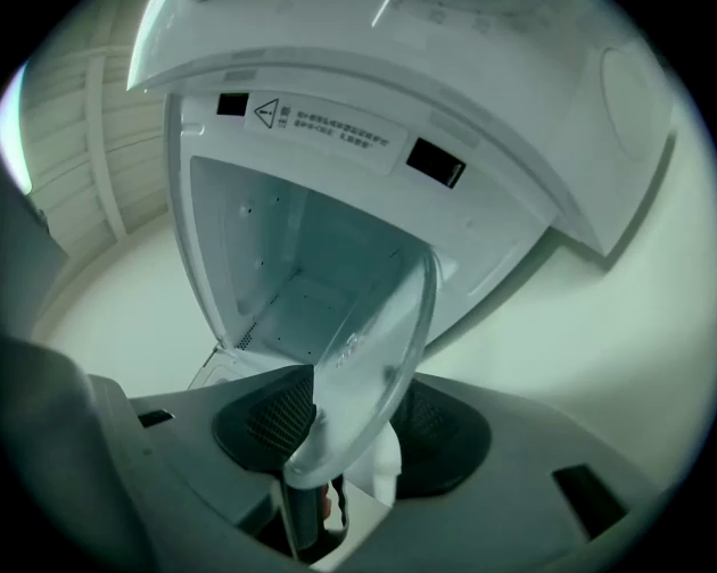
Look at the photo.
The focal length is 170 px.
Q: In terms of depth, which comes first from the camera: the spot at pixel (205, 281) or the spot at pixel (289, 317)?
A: The spot at pixel (205, 281).
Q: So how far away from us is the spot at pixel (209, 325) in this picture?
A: Roughly 0.198 m.
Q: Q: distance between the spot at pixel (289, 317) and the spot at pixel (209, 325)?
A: Roughly 0.155 m.
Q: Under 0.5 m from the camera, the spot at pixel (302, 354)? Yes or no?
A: Yes.
